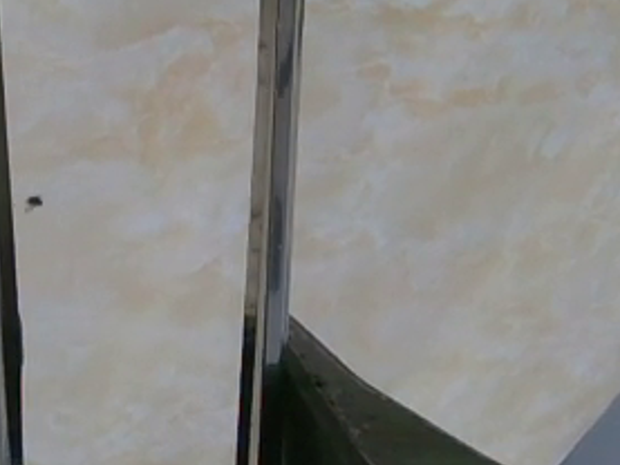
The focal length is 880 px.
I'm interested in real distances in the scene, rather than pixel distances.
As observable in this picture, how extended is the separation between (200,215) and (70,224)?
0.050 m

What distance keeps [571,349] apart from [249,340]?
0.224 meters

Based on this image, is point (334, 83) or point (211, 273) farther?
point (211, 273)

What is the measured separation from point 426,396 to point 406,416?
0.382 m

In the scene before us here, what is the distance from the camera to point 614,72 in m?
0.388

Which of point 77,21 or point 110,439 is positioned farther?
point 110,439

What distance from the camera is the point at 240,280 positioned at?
0.351 metres

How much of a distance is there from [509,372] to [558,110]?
6.78 inches

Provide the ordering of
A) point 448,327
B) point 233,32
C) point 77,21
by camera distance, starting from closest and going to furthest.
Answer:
point 77,21 → point 233,32 → point 448,327

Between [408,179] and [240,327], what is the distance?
9.1cm

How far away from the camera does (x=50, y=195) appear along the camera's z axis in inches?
10.99

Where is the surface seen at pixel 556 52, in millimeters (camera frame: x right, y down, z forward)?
(95, -71, 362)

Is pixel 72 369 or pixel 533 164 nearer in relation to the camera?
pixel 72 369

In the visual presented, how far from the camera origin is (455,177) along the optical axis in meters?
0.377

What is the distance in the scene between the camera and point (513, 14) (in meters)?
0.337

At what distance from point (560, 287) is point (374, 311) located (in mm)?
118

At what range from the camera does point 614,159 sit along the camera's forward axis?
42.7 centimetres

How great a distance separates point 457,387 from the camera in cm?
48.5

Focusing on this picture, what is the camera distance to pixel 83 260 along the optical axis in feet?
0.994

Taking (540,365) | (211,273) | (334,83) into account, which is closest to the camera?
(334,83)

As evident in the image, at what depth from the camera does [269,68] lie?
0.293 m

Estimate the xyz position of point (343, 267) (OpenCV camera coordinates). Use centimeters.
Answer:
(1.3, 1.4, 37.7)

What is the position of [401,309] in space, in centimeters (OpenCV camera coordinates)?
(4.0, 3.5, 41.6)
